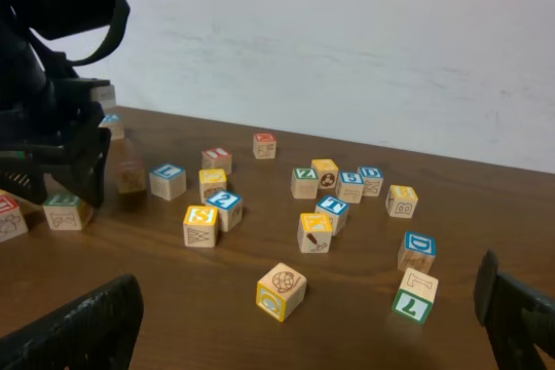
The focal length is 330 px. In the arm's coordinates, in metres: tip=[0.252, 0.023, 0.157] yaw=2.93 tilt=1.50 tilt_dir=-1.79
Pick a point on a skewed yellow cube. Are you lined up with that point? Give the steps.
Skewed yellow cube: at (211, 176)
Going straight down, the gripper lands: below the picture
Gap right in the picture ≈ -0.104 m
Gap up in the picture ≈ 0.283 m
Picture right, in the arm's axes = (cos(yaw), sin(yaw)) = (cos(2.93), sin(2.93)) = (-0.978, 0.210)
Picture up, in the arm's axes = (-sin(yaw), cos(yaw)) = (-0.210, -0.978)
Move = gap right × picture right + gap up × picture up = -0.104 × (-0.978, 0.210) + 0.283 × (-0.210, -0.978) = (0.042, -0.299) m
New position = tip + move = (0.252, 0.023) + (0.042, -0.299) = (0.294, -0.276) m
Distance to move = √(0.042² + (-0.299)²) = 0.302 m
Lined up (within 0.02 m)? 0.302 ≥ 0.02, so no
